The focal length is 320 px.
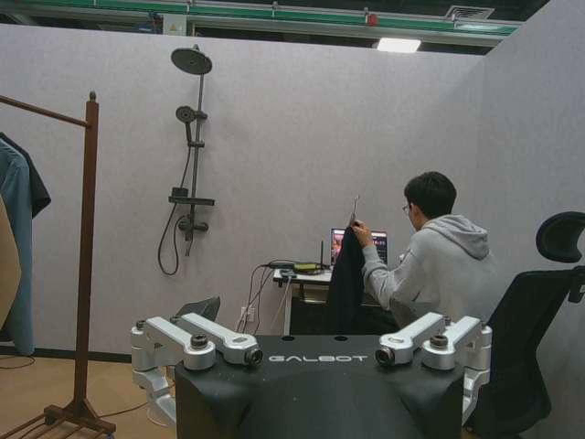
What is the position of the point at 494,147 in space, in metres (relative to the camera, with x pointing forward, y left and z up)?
(1.975, -1.254, 0.369)

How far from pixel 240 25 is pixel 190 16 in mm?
365

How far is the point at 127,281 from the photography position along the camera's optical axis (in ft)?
6.936

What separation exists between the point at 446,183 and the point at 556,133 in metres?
0.690

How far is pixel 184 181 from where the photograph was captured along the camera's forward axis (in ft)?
6.991

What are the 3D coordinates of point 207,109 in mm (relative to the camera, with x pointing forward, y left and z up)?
(2145, 579, 660)

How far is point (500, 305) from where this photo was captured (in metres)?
0.976

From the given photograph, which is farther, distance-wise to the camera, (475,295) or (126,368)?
(126,368)

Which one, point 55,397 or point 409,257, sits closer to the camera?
point 409,257

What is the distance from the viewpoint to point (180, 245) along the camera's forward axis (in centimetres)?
212.7

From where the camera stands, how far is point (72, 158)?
210.8cm

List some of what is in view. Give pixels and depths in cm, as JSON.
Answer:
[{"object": "black garment", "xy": [347, 284], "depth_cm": 127.2}]

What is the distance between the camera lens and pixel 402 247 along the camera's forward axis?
7.129 ft

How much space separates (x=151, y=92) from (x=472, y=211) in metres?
2.325

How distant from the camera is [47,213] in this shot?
2.084m

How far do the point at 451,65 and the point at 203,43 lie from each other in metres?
1.710

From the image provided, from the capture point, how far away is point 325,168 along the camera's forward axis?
2172 mm

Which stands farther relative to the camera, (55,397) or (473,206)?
(473,206)
